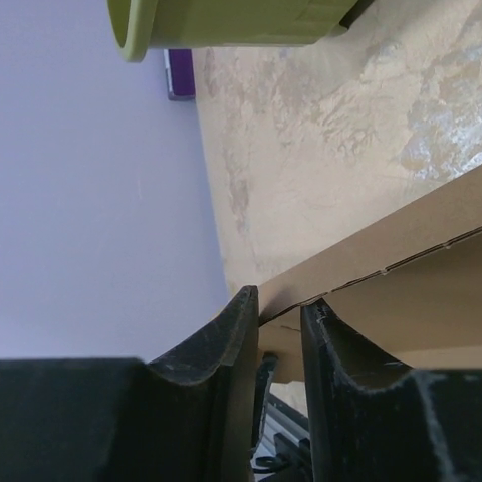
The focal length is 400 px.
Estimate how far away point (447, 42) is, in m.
0.233
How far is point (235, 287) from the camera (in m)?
0.667
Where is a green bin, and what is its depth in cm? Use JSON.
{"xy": [146, 24], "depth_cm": 21.6}
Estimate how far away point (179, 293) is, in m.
0.719
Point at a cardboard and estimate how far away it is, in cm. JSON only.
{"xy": [478, 275], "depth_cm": 14.8}
